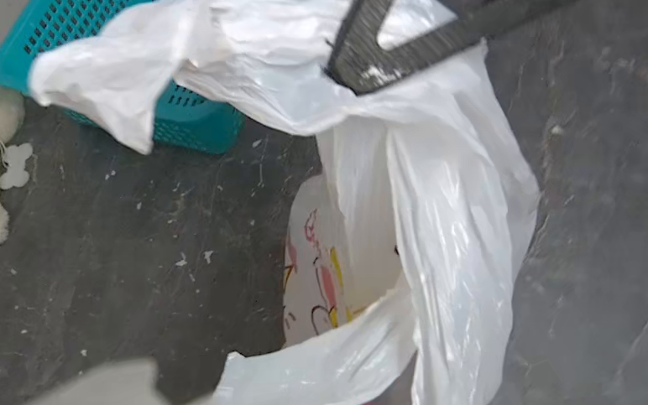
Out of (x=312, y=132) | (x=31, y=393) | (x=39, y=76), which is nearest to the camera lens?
(x=39, y=76)

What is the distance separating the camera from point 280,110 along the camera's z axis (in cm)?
17.8

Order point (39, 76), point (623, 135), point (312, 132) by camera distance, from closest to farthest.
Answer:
point (39, 76), point (312, 132), point (623, 135)

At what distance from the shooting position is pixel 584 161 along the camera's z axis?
48.8 centimetres

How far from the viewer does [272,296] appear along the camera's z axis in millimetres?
456

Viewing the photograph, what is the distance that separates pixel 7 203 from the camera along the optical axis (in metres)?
0.529

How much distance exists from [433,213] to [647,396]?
0.279 m

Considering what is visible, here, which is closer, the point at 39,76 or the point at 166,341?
the point at 39,76

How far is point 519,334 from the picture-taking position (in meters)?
0.431

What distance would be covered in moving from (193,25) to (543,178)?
381mm

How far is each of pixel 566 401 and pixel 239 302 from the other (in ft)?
0.712

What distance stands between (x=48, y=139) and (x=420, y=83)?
1.607 ft

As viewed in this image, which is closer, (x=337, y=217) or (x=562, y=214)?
(x=337, y=217)

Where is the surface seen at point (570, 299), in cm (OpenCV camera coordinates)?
(15.1, 6.1, 44.0)

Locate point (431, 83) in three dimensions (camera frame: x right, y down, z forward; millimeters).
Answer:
(30, -35, 198)

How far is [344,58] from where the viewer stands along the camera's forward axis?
185 millimetres

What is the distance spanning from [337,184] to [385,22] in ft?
0.162

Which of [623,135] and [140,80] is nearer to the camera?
[140,80]

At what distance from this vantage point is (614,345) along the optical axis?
16.69 inches

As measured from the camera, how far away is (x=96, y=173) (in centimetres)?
53.4

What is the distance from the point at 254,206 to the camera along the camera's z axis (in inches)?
19.54

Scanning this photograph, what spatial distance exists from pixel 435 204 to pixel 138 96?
104 mm

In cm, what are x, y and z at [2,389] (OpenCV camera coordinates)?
(-27.7, 15.5, 43.3)
